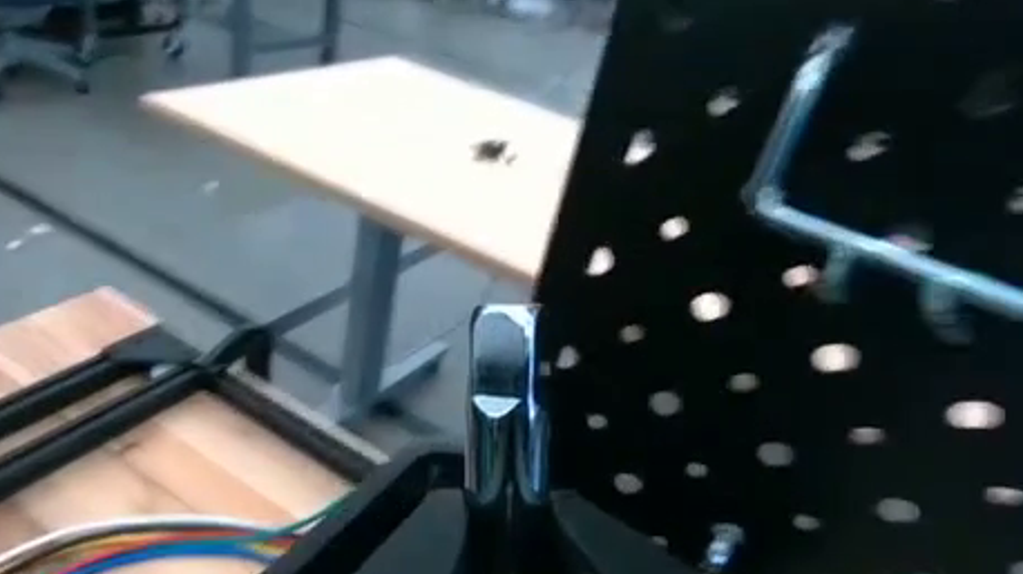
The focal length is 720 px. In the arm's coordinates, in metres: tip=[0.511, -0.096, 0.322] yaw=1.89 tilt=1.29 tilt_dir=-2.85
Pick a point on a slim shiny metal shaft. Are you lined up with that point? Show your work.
Slim shiny metal shaft: pixel (499, 407)
Where the gripper would land if lowered vertically: (506, 508)
Error right in the picture ≈ -0.004 m
Error up in the picture ≈ -0.004 m
Picture right, in the arm's axes = (cos(yaw), sin(yaw)) = (cos(1.89), sin(1.89)) = (-0.314, 0.949)
Picture up, in the arm's axes = (-sin(yaw), cos(yaw)) = (-0.949, -0.314)
Move = error right × picture right + error up × picture up = -0.004 × (-0.314, 0.949) + (-0.004) × (-0.949, -0.314) = (0.005, -0.003) m
Goal = tip + move = (0.511, -0.096) + (0.005, -0.003) = (0.516, -0.099) m
Distance to move = √(0.005² + (-0.003)²) = 0.006 m
Lined up (within 0.02 m)? 0.006 < 0.02, so yes
